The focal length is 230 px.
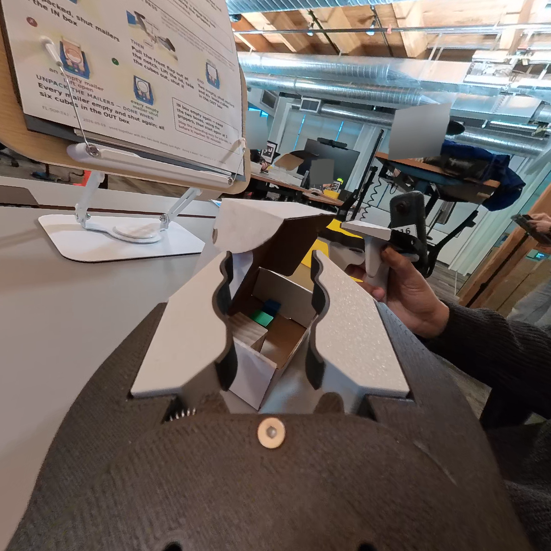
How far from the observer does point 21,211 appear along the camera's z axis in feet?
1.194

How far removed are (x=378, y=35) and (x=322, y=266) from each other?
6013 mm

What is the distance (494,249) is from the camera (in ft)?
11.027

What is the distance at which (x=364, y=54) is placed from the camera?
4726 millimetres

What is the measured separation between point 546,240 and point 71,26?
1.872 metres

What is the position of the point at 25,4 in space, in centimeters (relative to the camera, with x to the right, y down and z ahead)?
(-21.8, -23.6, 20.2)

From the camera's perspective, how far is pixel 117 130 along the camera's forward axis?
10.21 inches

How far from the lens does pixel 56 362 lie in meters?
0.181

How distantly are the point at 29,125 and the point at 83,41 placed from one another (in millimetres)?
108

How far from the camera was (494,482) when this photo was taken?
4.7 cm

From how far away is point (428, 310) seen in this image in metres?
0.312

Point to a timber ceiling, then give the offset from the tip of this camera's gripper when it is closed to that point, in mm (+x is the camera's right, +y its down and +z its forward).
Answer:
(413, 42), offset (2138, -3594, 3424)

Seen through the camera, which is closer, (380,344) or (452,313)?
(380,344)

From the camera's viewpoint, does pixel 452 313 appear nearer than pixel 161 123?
No

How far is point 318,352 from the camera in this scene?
0.238ft

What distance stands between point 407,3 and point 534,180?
3.859 metres

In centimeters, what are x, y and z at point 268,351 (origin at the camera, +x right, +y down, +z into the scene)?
(-0.8, 8.7, 26.3)

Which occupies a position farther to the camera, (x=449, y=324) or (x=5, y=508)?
(x=449, y=324)
